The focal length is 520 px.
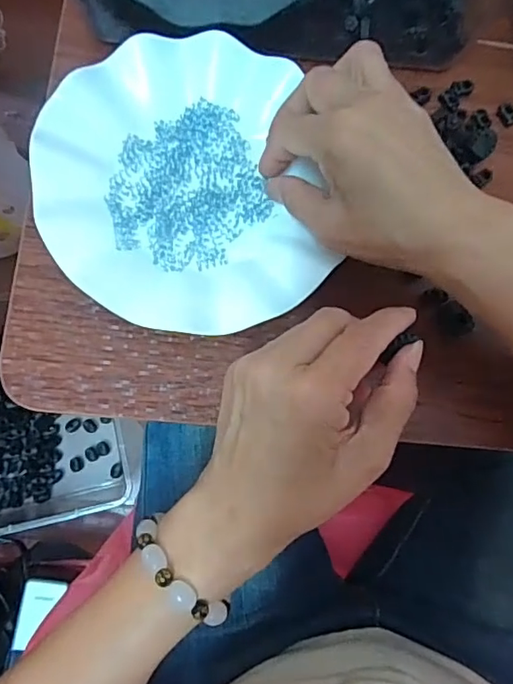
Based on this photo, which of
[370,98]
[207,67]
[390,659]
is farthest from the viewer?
[390,659]

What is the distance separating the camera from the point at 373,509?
0.54m

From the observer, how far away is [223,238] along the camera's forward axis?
31.9 centimetres

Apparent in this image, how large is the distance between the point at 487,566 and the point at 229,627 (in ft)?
0.70

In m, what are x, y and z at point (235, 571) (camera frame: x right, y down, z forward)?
(-0.009, 0.104, 0.236)

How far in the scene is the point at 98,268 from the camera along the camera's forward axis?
0.966ft

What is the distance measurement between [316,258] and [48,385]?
0.17 metres

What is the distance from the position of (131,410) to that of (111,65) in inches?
8.14

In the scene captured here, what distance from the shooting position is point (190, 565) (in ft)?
0.77

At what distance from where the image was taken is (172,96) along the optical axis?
1.063 feet

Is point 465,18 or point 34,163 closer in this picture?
point 34,163

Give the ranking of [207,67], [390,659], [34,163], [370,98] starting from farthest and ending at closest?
[390,659]
[207,67]
[34,163]
[370,98]

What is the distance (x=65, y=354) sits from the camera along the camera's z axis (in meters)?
0.31

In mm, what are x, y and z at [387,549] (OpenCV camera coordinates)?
(119, 188, 472)

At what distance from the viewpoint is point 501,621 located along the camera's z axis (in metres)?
0.42

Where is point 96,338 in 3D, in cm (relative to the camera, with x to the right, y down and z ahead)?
(-9.6, -0.2, 31.2)

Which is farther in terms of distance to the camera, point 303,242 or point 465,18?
point 465,18

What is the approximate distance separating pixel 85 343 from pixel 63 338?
0.044 feet

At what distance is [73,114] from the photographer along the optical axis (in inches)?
12.06

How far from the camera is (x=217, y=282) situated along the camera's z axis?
12.20 inches

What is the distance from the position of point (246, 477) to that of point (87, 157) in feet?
0.69

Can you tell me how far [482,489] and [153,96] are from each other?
1.295 ft
